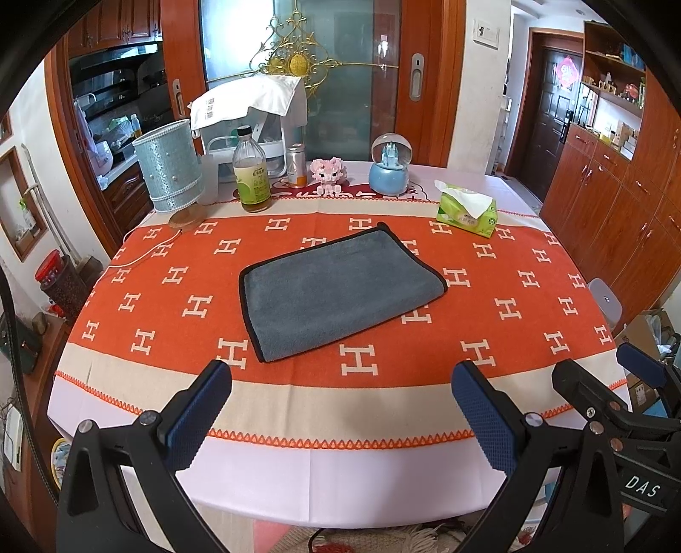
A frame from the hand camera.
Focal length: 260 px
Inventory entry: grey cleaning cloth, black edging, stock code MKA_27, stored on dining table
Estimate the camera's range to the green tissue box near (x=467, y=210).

18.1 inches

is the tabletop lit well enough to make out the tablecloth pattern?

Yes, the table is evenly lit and the pattern is clear.

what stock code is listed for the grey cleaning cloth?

MKA_27

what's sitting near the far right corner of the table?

a green tissue box

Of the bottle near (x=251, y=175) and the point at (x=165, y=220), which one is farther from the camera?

the point at (x=165, y=220)

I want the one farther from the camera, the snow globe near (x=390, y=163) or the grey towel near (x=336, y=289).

the snow globe

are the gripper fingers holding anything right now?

No, the gripper fingers are open and empty.

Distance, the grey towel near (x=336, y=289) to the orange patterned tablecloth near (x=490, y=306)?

10.1 inches

